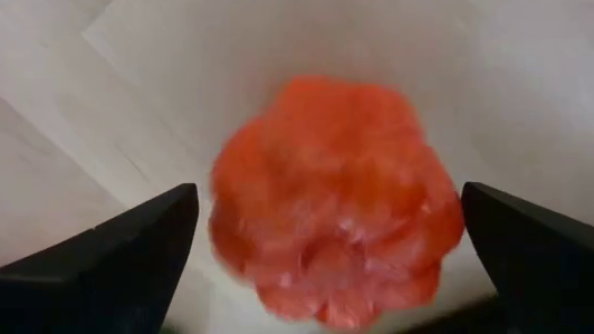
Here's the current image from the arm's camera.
* **the orange pepper camera range (inches):** 4
* **the orange pepper_width (inches):** 3
